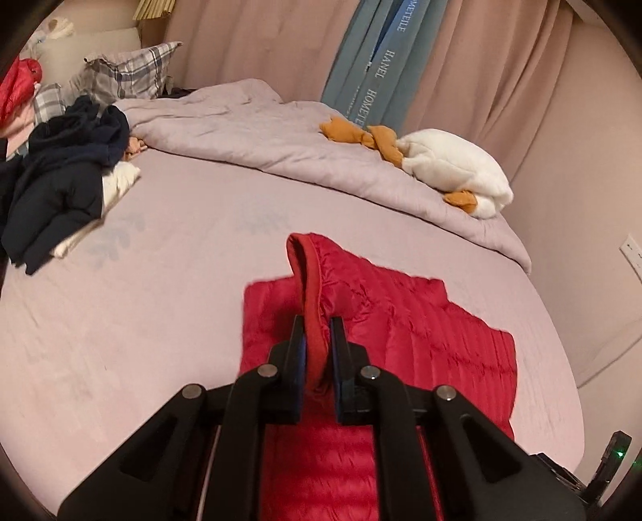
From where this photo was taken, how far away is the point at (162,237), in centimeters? 34.9 cm
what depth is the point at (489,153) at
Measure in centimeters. 112.7 cm
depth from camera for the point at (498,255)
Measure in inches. 27.8 in
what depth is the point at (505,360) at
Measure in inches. 11.3 in
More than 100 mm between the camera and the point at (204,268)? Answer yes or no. Yes
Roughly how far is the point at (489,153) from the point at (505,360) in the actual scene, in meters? 1.375 m
